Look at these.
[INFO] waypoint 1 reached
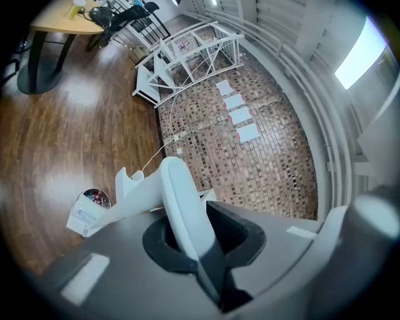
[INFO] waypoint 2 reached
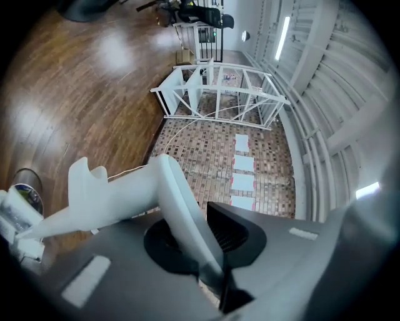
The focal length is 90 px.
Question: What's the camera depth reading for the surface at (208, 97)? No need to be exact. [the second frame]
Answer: Roughly 1.9 meters

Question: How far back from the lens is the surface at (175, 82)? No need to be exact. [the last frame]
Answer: Roughly 1.5 meters

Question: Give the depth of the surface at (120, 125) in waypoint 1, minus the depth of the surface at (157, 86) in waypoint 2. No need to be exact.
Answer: -0.3 meters

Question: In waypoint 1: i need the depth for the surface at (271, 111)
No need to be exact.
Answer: Roughly 1.1 meters

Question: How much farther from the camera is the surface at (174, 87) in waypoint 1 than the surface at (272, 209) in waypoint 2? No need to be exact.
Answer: 0.5 meters

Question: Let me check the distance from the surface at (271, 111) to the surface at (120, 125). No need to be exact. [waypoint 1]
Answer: Roughly 2.1 meters

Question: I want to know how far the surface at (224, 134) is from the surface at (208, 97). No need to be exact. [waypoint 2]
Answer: Roughly 1.1 meters

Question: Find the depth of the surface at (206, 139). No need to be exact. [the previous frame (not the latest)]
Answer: Roughly 1.4 meters

